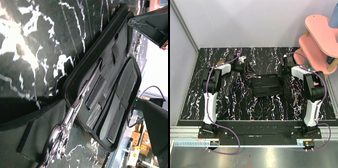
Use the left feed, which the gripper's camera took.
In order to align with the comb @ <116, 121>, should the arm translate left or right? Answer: That's right.
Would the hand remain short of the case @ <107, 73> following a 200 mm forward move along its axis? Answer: no
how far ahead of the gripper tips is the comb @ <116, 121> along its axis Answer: 2.1 in or so.
